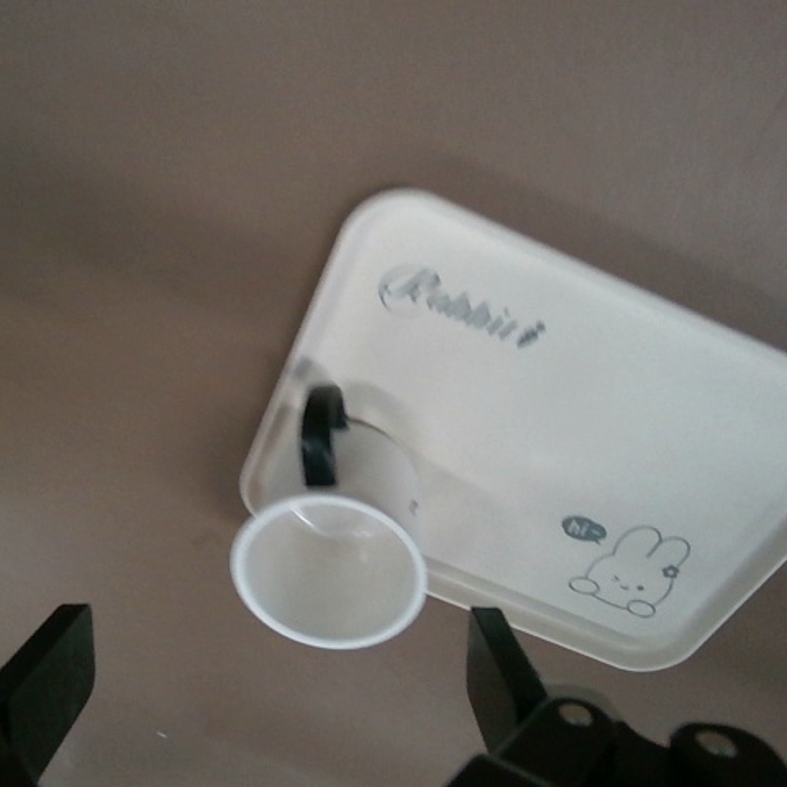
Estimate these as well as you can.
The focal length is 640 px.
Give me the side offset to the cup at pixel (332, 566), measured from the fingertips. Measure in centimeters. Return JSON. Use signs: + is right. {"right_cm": 1.7}
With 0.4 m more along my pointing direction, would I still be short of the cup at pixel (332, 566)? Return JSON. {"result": false}
